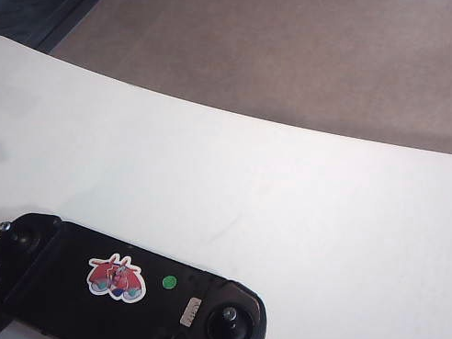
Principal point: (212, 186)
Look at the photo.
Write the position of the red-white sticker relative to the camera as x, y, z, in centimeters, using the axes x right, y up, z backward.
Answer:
-6.9, -6.7, -30.0
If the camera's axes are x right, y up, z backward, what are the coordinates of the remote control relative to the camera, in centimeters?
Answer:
-6.9, -8.6, -28.6
